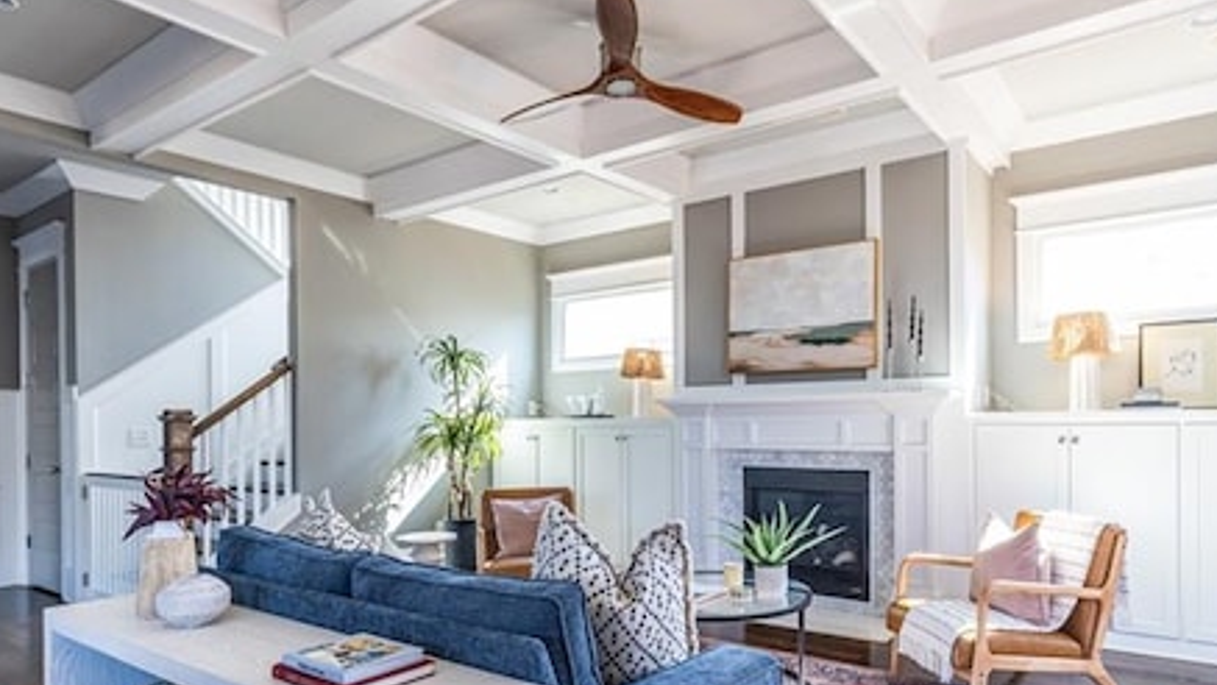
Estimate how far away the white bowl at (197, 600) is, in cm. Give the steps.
Endpoints: (155, 614), (231, 590)
Physical size ≈ 23.5 cm
Size in the image = √((231 − 155)² + (614 − 590)²) = 80 px
Focal length ≈ 800 px
Depth = focal length × physical size ÷ size in the image = 800 × 23.5 ÷ 80 = 235.0 cm
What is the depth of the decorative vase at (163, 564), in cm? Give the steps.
Endpoints: (158, 522), (151, 618)
Physical size ≈ 30.0 cm
Size in the image = √((158 − 151)² + (618 − 522)²) = 96 px
Depth = focal length × physical size ÷ size in the image = 800 × 30.0 ÷ 96 = 250.0 cm
